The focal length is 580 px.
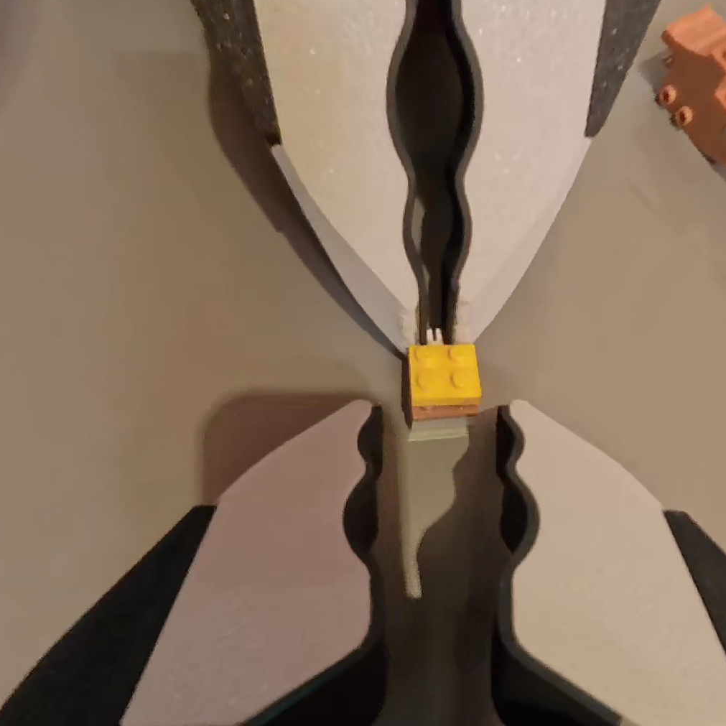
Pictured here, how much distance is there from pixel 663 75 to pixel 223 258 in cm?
14.4

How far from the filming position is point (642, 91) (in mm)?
181

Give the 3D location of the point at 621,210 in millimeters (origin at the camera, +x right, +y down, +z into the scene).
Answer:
(76, -42, 167)

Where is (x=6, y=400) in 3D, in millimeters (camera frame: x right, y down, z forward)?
(-85, 12, 155)

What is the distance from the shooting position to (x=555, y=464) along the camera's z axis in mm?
99

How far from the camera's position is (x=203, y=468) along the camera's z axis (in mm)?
147

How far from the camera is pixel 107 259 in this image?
0.167m

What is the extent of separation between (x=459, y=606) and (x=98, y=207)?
140 mm

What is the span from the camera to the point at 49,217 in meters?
0.172

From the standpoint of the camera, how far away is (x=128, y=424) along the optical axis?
151mm

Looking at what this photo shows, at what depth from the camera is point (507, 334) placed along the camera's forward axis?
15.5cm

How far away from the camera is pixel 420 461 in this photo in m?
0.145

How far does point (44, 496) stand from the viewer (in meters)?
0.146

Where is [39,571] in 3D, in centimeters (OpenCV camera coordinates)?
(-7.3, 5.0, 14.0)
